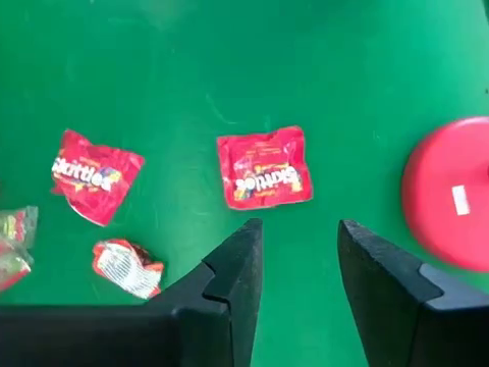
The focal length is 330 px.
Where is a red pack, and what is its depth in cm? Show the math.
Position in the image: (262, 167)
Opposite edges: (221, 176), (304, 163)
Size in pixels = √((304 - 221)² + (176 - 163)²) = 84 px
True size ≈ 8.0 cm
Depth = focal length · true size / size in pixels = 330 · 8.0 / 84 = 31.4 cm
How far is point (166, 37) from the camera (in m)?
0.331
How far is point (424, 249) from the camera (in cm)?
32.1
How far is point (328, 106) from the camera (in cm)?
33.2
